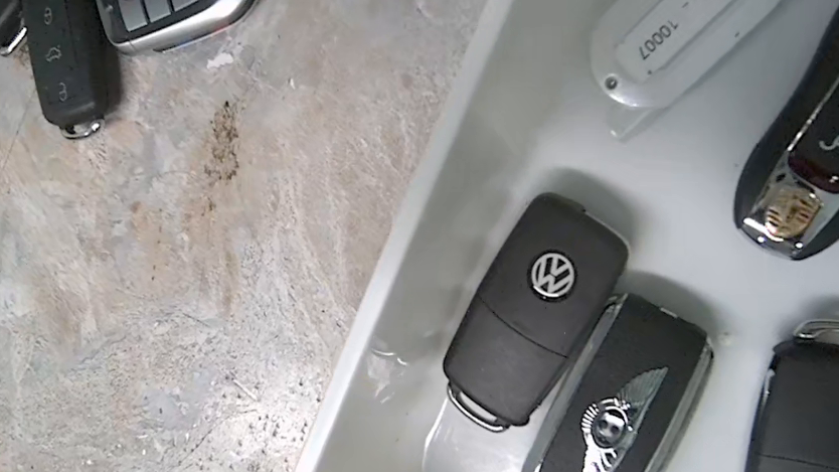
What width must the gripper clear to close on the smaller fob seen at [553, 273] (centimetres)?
3.3 centimetres

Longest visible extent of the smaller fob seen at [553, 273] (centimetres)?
6.8 centimetres

